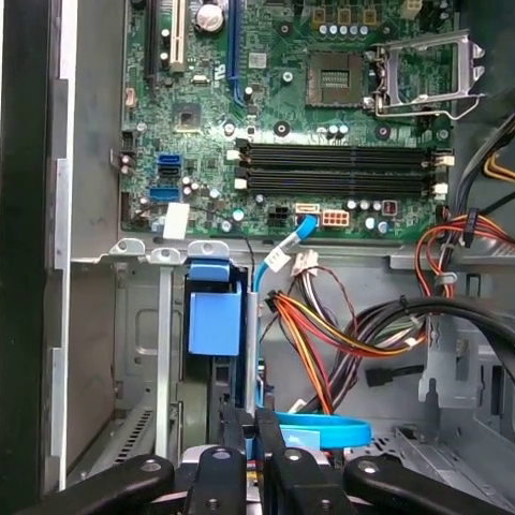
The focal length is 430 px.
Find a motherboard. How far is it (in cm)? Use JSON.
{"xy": [255, 126], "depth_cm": 32.1}
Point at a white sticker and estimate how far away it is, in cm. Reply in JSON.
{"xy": [179, 211], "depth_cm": 26.5}
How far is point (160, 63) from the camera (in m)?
0.321
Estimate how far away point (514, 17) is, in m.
0.258
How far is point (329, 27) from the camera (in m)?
0.317
